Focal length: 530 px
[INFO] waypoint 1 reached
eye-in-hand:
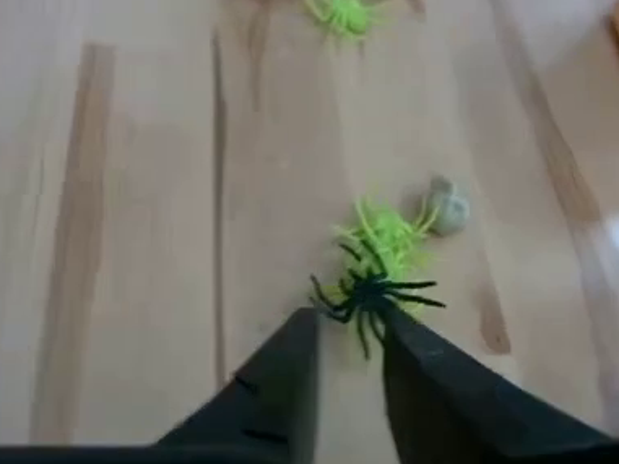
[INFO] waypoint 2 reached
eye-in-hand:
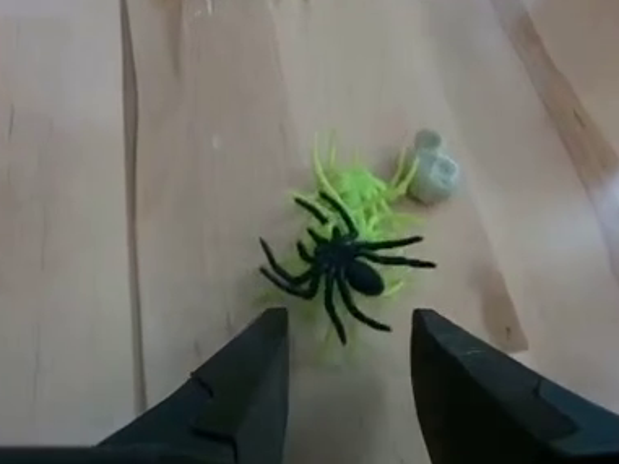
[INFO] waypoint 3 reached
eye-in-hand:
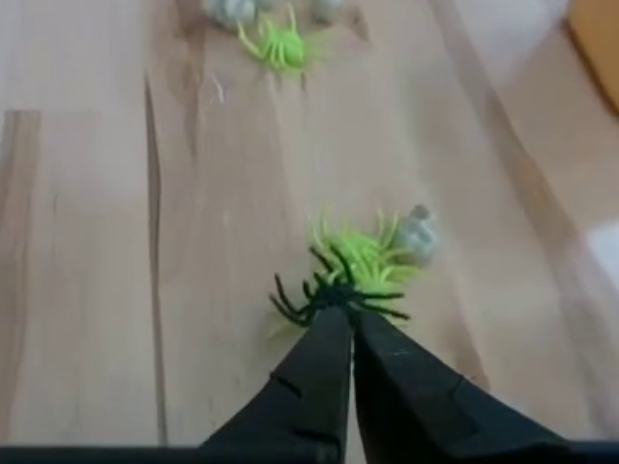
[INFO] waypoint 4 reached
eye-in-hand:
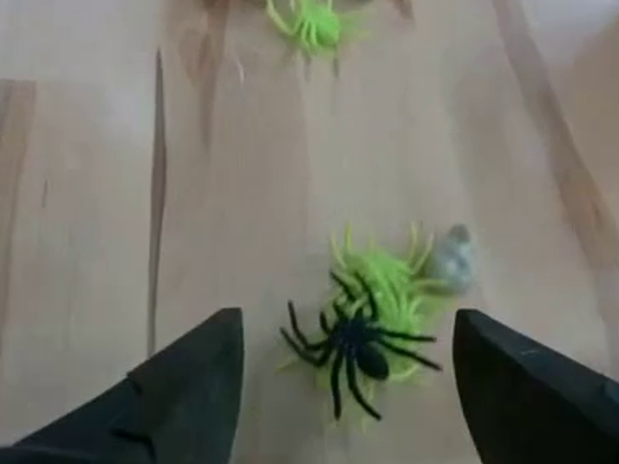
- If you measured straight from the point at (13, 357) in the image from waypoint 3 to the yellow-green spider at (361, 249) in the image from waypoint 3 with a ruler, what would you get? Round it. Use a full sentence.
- Taking depth into account, the point at (13, 357) in the image from waypoint 3 and the yellow-green spider at (361, 249) in the image from waypoint 3 are 10 cm apart.
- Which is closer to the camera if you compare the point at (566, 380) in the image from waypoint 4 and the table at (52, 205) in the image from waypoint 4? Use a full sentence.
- Between the point at (566, 380) in the image from waypoint 4 and the table at (52, 205) in the image from waypoint 4, the one closer to the camera is the point at (566, 380) in the image from waypoint 4.
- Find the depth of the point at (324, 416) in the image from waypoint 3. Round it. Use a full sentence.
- The camera's distance to the point at (324, 416) in the image from waypoint 3 comes out to 6 cm.
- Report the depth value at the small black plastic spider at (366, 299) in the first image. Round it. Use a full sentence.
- Measured from the camera, the small black plastic spider at (366, 299) in the first image is 15 cm away.
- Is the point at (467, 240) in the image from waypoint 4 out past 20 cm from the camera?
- nope
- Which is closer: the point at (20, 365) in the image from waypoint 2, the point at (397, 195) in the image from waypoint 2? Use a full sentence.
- Checking the point at (20, 365) in the image from waypoint 2 against the point at (397, 195) in the image from waypoint 2, the one with less depth is the point at (20, 365) in the image from waypoint 2.
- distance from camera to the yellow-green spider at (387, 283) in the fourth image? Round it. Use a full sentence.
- The distance between the lens and the yellow-green spider at (387, 283) in the fourth image is 14 cm.
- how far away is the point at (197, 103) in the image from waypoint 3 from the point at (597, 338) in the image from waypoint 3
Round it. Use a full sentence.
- As the crow flies, the point at (597, 338) in the image from waypoint 3 to the point at (197, 103) in the image from waypoint 3 is 15 cm.
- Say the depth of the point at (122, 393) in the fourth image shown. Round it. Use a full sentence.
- The camera sees the point at (122, 393) in the fourth image shown at a depth of 7 cm.
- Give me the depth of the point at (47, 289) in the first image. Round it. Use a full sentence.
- Looking through the camera, the point at (47, 289) in the first image is about 14 cm away.
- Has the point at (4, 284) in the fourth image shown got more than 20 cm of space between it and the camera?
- nope
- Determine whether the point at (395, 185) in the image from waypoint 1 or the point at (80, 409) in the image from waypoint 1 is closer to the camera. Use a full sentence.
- When the point at (395, 185) in the image from waypoint 1 and the point at (80, 409) in the image from waypoint 1 are compared by distance to the camera, the closer is the point at (80, 409) in the image from waypoint 1.
